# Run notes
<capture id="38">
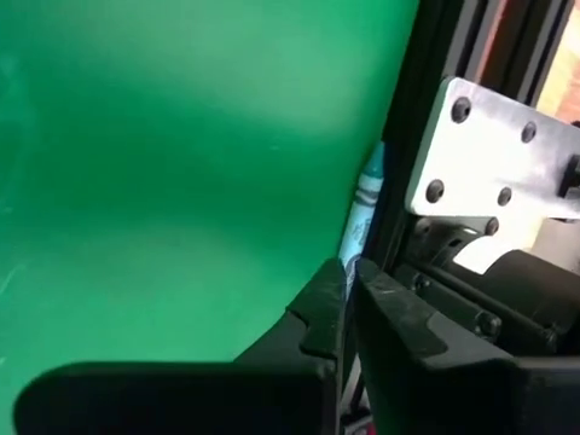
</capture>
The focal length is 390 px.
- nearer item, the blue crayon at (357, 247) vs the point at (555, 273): the point at (555, 273)
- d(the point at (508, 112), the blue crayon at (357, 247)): 7.6 cm
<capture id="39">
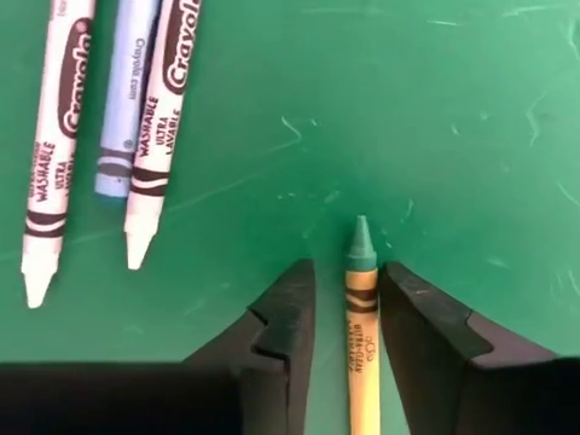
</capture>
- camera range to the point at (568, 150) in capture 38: 17.2 cm
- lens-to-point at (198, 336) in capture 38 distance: 13.4 cm
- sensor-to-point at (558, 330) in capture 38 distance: 11.1 cm
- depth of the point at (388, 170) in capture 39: 9.8 cm
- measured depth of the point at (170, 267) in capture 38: 12.0 cm
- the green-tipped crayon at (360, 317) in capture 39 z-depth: 9.7 cm
